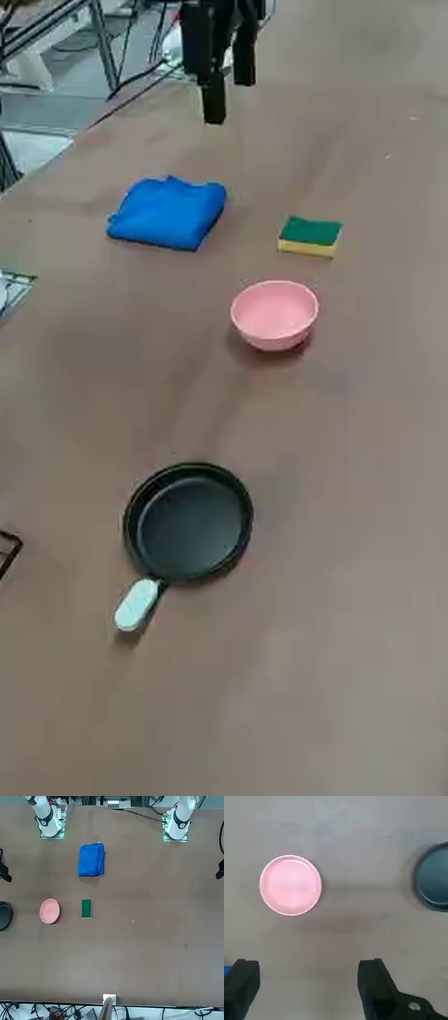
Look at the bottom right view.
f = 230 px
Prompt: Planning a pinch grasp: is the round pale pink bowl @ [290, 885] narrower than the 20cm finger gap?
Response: yes

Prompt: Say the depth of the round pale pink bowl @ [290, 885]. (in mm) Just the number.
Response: 545

